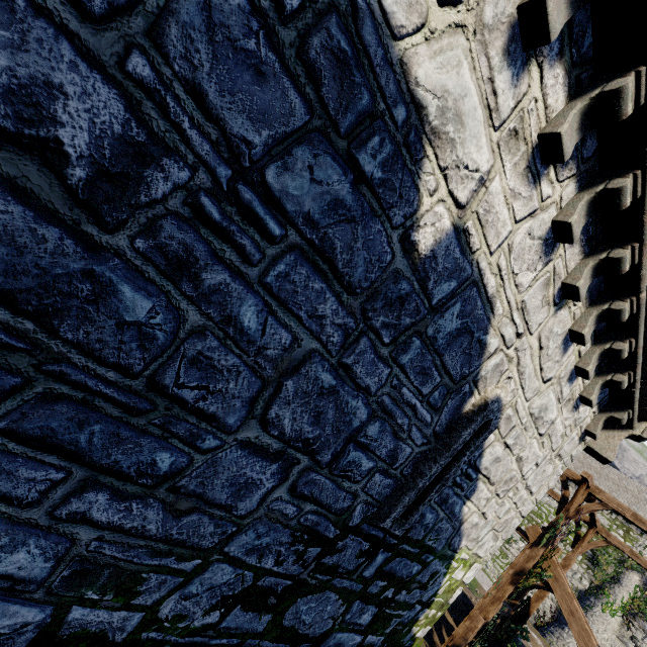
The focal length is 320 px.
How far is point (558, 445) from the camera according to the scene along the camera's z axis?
6406 millimetres

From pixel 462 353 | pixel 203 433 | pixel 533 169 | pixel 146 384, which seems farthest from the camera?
pixel 462 353

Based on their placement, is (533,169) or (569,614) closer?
(533,169)

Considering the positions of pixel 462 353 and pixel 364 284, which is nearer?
pixel 364 284

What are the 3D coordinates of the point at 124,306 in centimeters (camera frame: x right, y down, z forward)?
(-117, -10, 191)

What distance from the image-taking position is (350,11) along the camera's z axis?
6.23 ft

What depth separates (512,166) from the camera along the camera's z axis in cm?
298

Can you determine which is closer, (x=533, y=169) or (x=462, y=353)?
(x=533, y=169)

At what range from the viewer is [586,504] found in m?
10.9

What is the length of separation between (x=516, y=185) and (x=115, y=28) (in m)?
3.23

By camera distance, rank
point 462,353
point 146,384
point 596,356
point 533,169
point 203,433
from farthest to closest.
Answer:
point 596,356 → point 462,353 → point 533,169 → point 203,433 → point 146,384

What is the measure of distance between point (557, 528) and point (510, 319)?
11135 mm

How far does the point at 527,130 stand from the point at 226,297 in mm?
3023

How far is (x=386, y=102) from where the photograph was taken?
2.21 meters

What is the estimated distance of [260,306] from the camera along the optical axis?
2318 mm

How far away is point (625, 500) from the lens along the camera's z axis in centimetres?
2989

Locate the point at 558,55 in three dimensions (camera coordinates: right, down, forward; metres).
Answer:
(2.01, -2.29, 2.76)

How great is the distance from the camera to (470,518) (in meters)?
5.64

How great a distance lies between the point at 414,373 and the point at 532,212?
81.5 inches

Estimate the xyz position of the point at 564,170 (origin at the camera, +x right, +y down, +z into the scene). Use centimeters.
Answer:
(251, -159, 336)

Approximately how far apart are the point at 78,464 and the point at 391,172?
2.97 meters

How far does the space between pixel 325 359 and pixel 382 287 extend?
2.60 ft

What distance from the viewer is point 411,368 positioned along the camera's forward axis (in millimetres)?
3379
